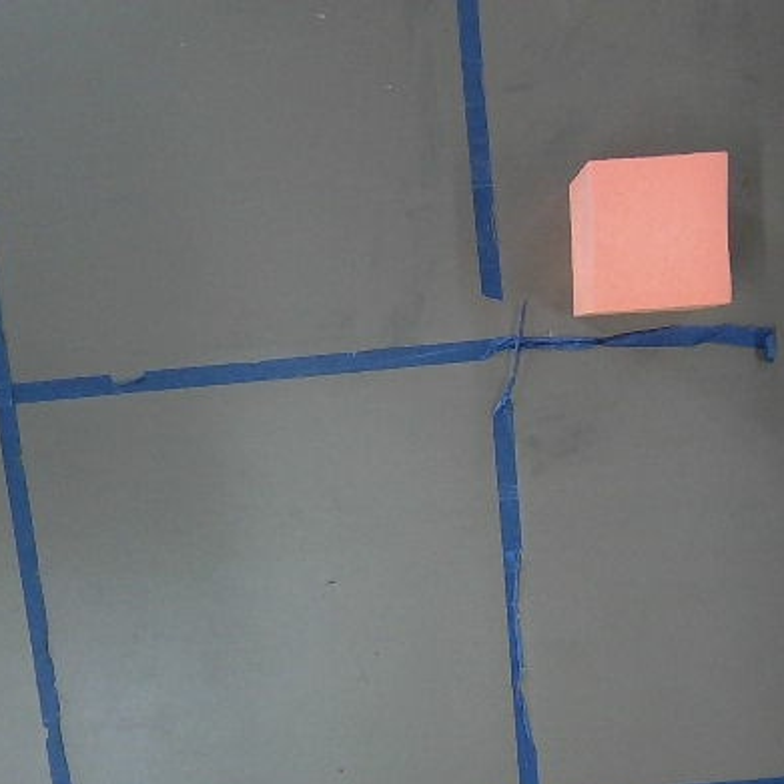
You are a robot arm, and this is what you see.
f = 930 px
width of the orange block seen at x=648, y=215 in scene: 2.6 inches.
